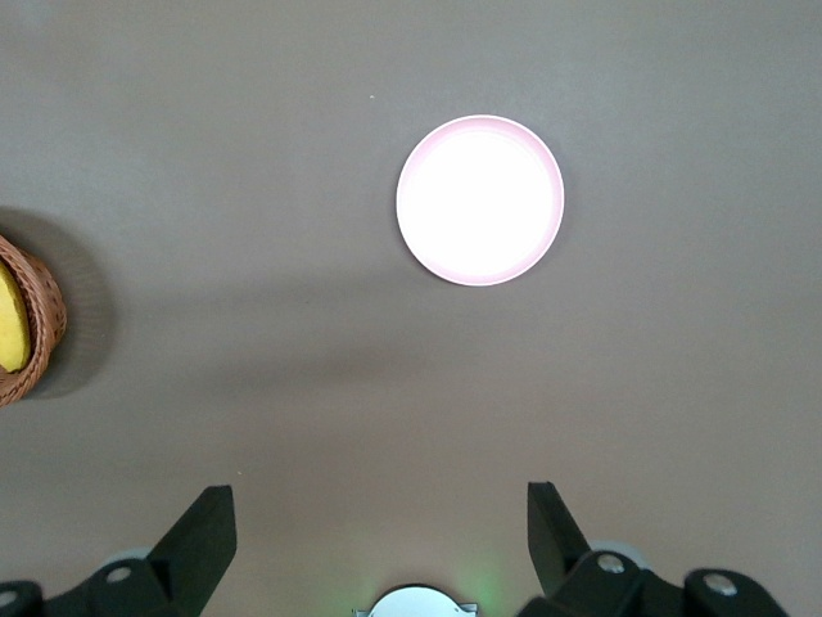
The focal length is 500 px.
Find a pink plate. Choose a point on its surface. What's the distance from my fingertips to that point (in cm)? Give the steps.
Where the fingertips would meet: pixel (381, 491), depth ≈ 16.4 cm
Pink plate: pixel (480, 196), depth ≈ 59.2 cm
Forward = object depth − fingertip depth = 59.2 − 16.4 = 42.8 cm
Right of the fingertips ≈ 9.0 cm
Down from the fingertips ≈ -19.6 cm
Distance = √(forward² + right² + down²) = √(42.8² + 9.0² + (-19.6)²) = 47.9 cm
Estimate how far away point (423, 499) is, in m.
0.691
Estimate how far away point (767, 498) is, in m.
0.682
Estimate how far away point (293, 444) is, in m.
0.677
